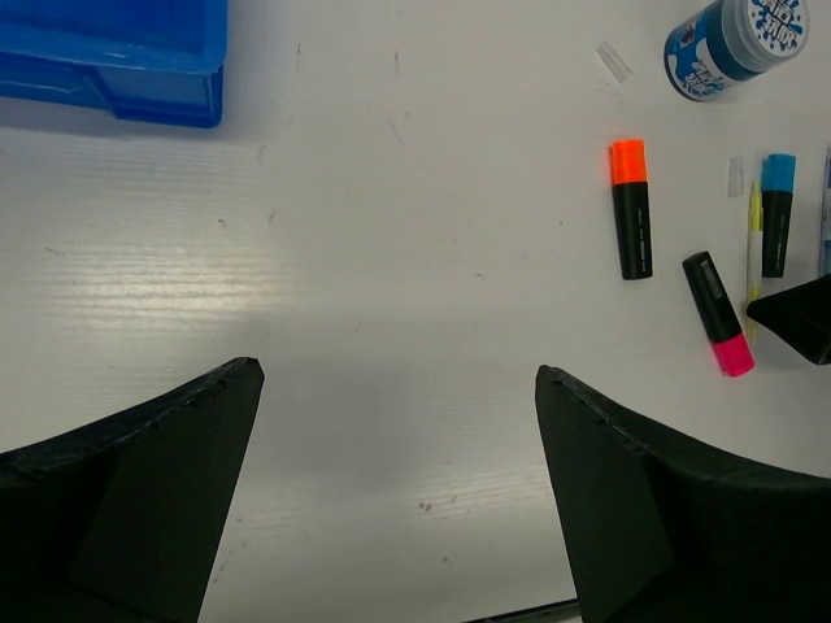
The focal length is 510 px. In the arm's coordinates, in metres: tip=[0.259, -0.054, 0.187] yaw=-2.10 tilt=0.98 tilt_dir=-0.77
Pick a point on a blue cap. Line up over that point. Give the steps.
Blue cap: pixel (781, 165)
Going straight down, the gripper lands at: (311, 357)
Offset right in the image ≈ 0.390 m
Offset up in the image ≈ 0.165 m
Image right, in the arm's axes = (cos(yaw), sin(yaw)) = (cos(-2.10), sin(-2.10)) = (-0.505, -0.863)
Image up, in the arm's axes = (-sin(yaw), cos(yaw)) = (0.863, -0.505)
Move = offset right × image right + offset up × image up = 0.390 × (-0.505, -0.863) + 0.165 × (0.863, -0.505) = (-0.055, -0.420) m
Target = tip + move = (0.259, -0.054) + (-0.055, -0.420) = (0.204, -0.474) m
Distance to move = √((-0.055)² + (-0.420)²) = 0.424 m
Already lined up (within 0.02 m)? 0.424 ≥ 0.02, so no
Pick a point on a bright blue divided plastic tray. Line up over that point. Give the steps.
Bright blue divided plastic tray: pixel (139, 59)
Going straight down, the gripper lands at: (311, 357)
Offset right in the image ≈ -0.086 m
Offset up in the image ≈ 0.128 m
Image right, in the arm's axes = (cos(yaw), sin(yaw)) = (cos(-2.10), sin(-2.10)) = (-0.505, -0.863)
Image up, in the arm's axes = (-sin(yaw), cos(yaw)) = (0.863, -0.505)
Move = offset right × image right + offset up × image up = -0.086 × (-0.505, -0.863) + 0.128 × (0.863, -0.505) = (0.154, 0.010) m
Target = tip + move = (0.259, -0.054) + (0.154, 0.010) = (0.413, -0.044) m
Distance to move = √(0.154² + 0.010²) = 0.154 m
Already lined up (within 0.02 m)? 0.154 ≥ 0.02, so no
